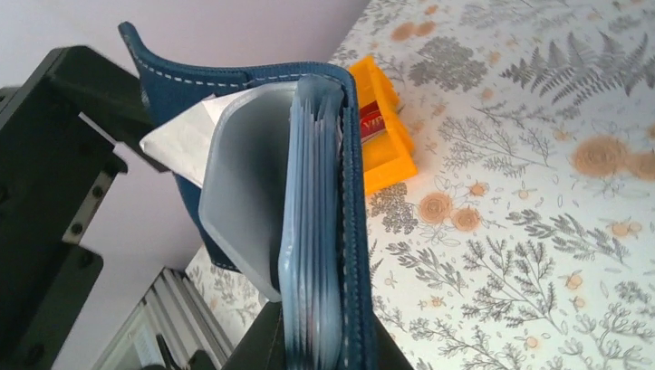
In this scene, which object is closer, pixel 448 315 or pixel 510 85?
pixel 448 315

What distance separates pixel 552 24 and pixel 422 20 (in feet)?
0.653

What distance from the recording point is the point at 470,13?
0.577 meters

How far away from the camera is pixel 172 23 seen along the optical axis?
568 mm

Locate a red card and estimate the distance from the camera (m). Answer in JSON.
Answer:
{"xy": [370, 120], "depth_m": 0.570}

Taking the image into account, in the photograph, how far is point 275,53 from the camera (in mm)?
695

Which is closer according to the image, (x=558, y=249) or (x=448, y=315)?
(x=558, y=249)

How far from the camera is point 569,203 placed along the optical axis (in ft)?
1.290

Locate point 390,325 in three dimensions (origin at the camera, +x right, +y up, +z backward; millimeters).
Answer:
(70, -159, -443)

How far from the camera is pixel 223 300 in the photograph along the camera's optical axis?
2.013ft

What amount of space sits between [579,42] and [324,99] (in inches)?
19.67

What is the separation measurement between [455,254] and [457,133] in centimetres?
15.9

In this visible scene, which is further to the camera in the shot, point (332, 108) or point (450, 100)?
point (450, 100)

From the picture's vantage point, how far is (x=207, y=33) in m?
0.606

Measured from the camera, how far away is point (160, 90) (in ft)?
0.357

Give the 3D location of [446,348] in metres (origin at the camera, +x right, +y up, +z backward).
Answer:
(0.121, -0.167, -0.400)

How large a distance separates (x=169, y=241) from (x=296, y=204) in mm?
711

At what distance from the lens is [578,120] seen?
42.3cm
